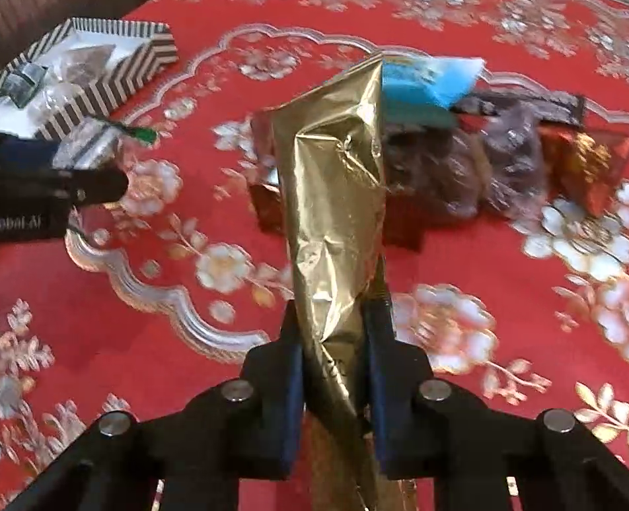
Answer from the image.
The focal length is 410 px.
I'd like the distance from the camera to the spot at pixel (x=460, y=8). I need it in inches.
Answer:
Roughly 13.5 in.
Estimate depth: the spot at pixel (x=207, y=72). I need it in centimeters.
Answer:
Roughly 31.9 cm.
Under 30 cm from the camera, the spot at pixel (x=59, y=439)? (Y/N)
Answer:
Y.
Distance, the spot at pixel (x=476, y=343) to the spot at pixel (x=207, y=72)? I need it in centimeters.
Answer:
Roughly 29.9 cm.
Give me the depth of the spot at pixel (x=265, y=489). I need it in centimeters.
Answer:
Roughly 15.0 cm.
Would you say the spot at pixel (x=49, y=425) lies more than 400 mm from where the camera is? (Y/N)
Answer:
N.
